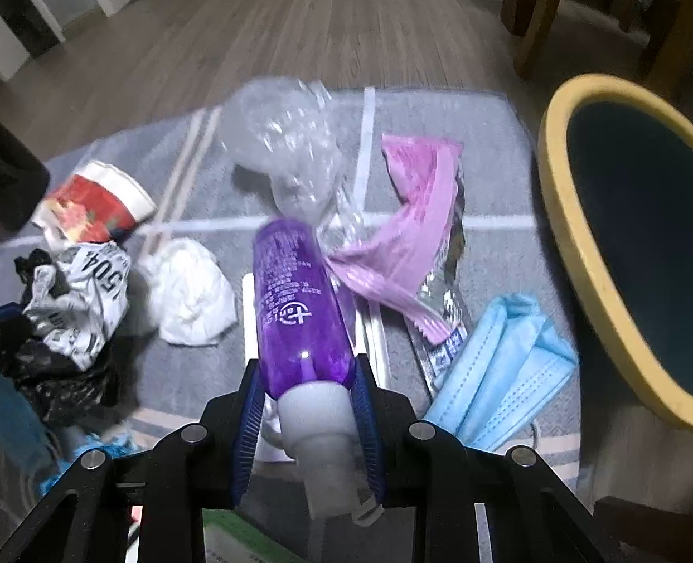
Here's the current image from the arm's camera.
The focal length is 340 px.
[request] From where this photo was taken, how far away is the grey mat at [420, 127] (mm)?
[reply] 205
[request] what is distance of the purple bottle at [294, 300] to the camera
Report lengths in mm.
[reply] 116
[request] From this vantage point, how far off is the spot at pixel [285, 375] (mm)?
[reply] 103
